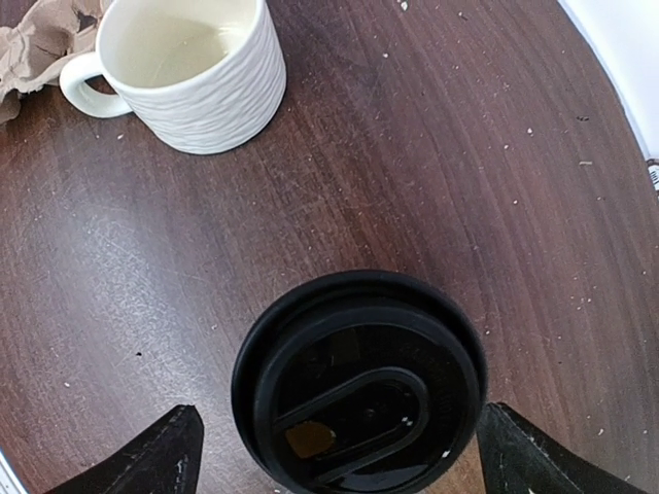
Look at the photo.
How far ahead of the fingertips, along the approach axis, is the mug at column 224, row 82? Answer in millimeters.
roughly 100 mm
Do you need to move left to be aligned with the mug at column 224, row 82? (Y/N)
Y
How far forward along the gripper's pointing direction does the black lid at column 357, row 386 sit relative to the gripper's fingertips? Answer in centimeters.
roughly 1 cm
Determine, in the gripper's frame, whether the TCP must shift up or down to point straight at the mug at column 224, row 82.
up
